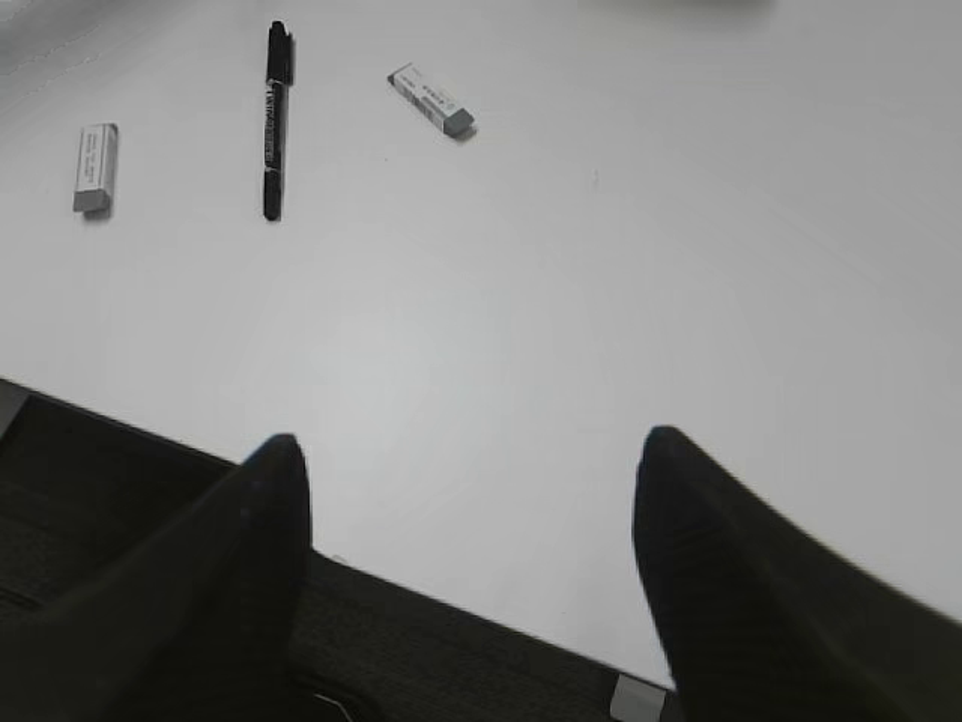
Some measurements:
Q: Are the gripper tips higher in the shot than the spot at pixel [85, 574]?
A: yes
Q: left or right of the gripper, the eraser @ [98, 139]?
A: left
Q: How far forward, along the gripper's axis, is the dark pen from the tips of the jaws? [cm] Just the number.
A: 38
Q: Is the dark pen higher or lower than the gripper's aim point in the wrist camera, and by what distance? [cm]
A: 5 up
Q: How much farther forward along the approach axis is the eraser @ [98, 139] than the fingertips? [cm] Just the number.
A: 32
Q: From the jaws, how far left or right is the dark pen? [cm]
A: 11 left
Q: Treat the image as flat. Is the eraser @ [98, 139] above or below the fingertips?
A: above
